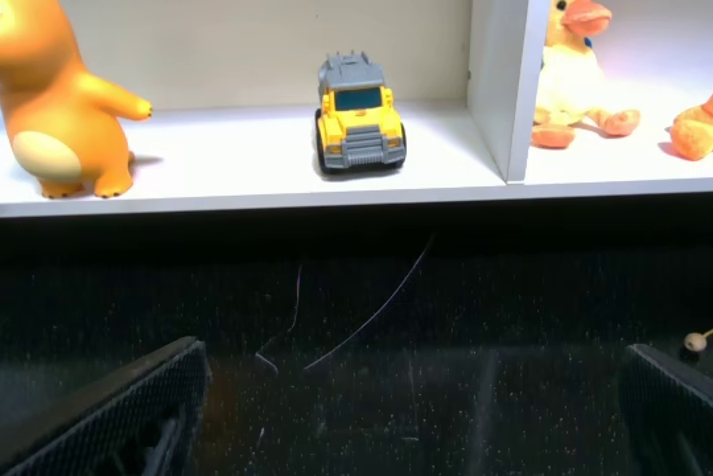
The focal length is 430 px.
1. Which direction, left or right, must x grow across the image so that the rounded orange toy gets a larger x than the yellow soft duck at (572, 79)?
Left
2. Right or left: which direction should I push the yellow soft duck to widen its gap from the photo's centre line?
Right
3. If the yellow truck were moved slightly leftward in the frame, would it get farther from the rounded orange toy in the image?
No
